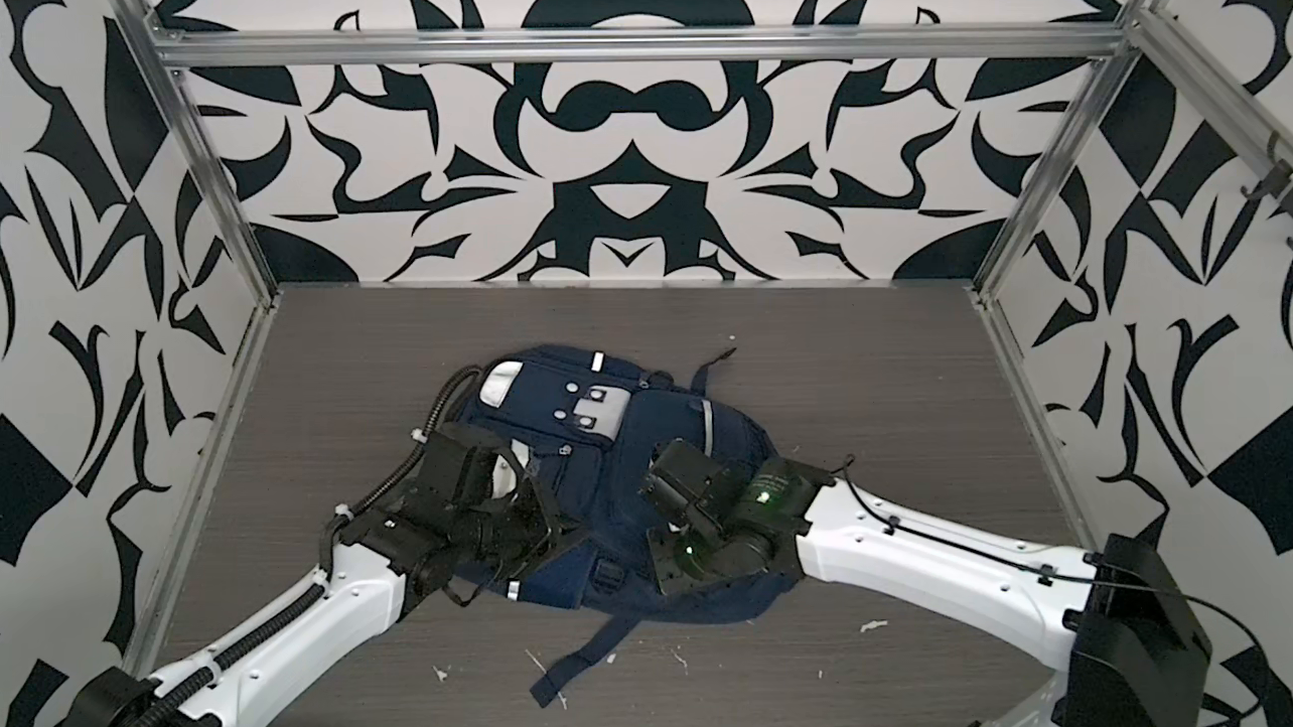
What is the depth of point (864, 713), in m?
0.83
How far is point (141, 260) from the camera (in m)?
0.96
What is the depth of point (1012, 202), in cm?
116.9
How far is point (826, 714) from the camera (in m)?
0.83
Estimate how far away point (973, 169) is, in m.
1.14
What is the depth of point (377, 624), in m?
0.57
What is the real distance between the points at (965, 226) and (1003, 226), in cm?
6.2
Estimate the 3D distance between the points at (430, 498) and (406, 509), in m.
0.03
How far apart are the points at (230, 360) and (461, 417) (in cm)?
50.0
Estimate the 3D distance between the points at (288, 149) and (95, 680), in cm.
83.4
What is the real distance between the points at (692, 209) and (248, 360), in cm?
74.3
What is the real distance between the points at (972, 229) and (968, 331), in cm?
16.3
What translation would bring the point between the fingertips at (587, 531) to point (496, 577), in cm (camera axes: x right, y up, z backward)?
-9.1, -3.5, 5.4
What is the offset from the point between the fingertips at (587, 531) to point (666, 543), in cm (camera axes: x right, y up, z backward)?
7.7, 0.7, 8.5
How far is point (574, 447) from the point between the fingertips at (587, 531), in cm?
12.5
